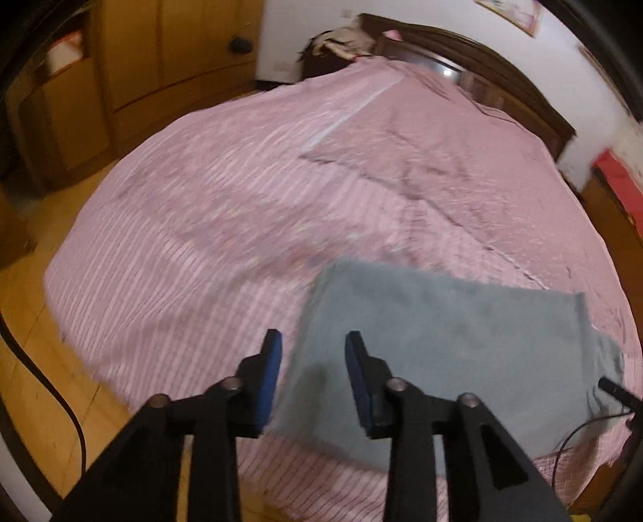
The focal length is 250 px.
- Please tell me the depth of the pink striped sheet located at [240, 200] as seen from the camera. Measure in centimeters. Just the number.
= 20.5
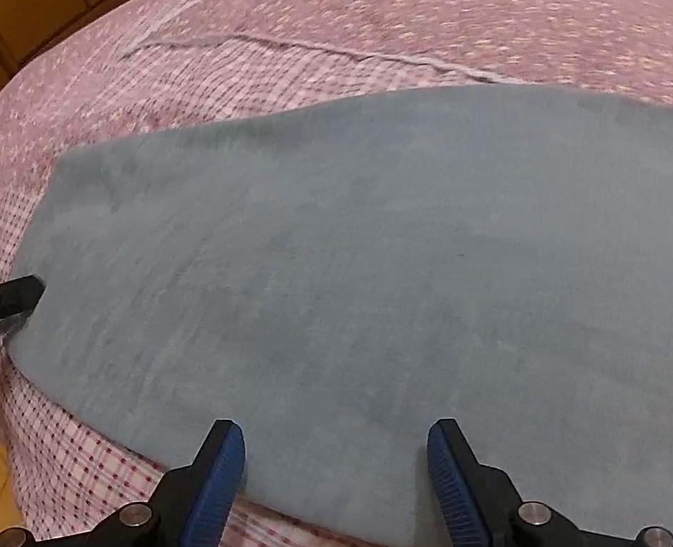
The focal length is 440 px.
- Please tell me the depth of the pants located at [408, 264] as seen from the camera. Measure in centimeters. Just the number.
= 14.6
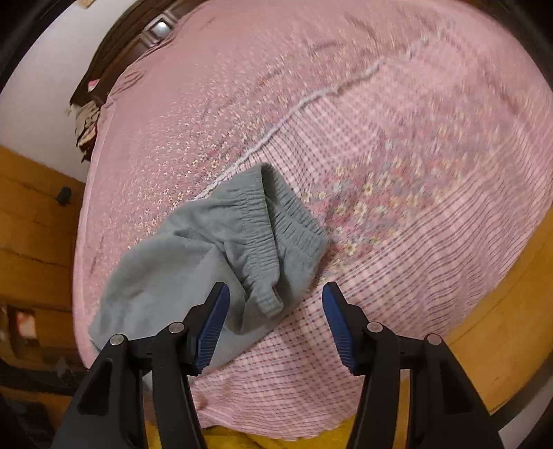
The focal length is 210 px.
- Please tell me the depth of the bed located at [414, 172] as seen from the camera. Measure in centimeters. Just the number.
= 13.9
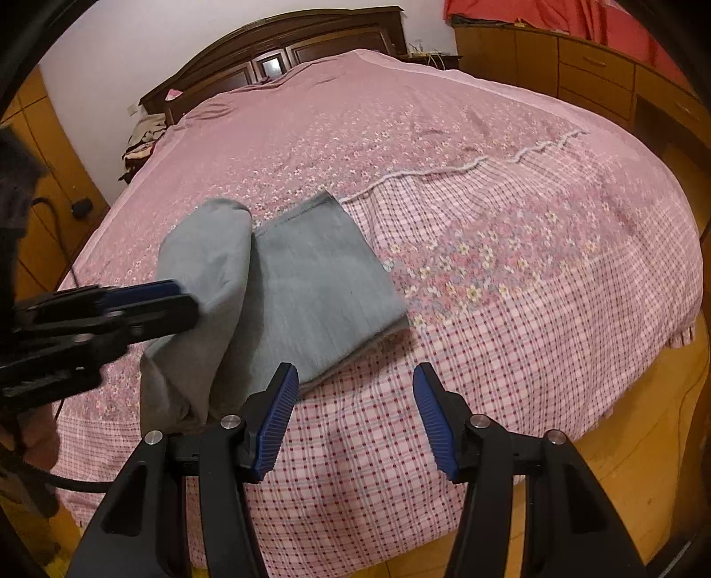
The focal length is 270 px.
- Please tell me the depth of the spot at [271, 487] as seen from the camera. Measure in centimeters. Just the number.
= 13.5
